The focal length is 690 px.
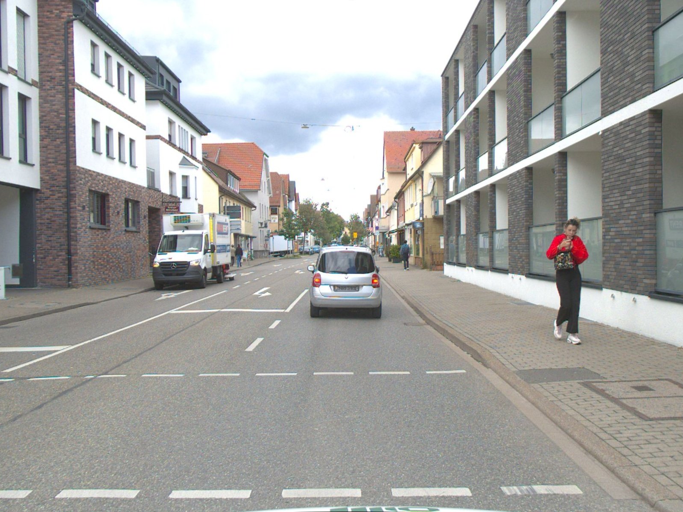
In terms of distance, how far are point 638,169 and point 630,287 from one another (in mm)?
1831

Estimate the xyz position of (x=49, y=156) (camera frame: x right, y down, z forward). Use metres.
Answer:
(-10.83, -3.53, 25.66)

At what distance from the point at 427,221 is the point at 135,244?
17701 mm

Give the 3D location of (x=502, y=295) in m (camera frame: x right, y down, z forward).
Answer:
(4.58, 1.07, 19.58)

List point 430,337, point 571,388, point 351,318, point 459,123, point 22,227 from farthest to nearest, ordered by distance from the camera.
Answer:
point 459,123, point 22,227, point 351,318, point 430,337, point 571,388

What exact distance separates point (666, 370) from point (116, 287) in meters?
22.8

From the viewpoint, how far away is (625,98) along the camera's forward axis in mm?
11271

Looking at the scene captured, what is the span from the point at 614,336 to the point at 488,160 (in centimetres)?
1298

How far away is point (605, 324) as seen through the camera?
11.8 meters

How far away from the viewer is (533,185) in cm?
1778

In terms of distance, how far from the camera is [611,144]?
39.0 feet

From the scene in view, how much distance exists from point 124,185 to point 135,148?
278 centimetres

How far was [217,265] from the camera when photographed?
2921 centimetres

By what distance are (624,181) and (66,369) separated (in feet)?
29.6

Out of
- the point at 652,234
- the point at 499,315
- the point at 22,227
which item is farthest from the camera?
the point at 22,227

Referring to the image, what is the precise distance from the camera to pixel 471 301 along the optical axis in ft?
59.2

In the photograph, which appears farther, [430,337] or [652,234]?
[430,337]

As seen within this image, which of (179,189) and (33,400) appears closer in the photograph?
(33,400)

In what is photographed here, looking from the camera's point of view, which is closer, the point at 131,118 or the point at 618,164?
the point at 618,164

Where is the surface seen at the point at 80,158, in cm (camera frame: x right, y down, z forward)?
(-981, -352, 2603)

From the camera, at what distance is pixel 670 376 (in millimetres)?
7336

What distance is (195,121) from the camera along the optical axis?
45.2 metres

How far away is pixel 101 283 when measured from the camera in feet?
91.8
